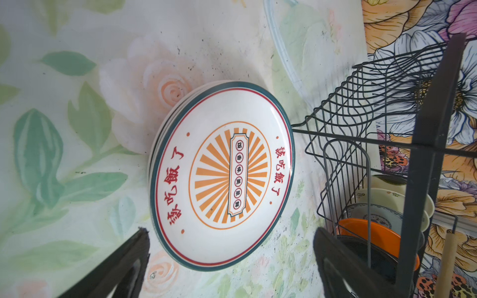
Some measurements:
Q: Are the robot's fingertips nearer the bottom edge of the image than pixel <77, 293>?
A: no
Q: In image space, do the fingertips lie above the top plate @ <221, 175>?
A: no
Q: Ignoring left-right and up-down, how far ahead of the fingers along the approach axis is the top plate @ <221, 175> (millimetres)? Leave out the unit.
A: 80
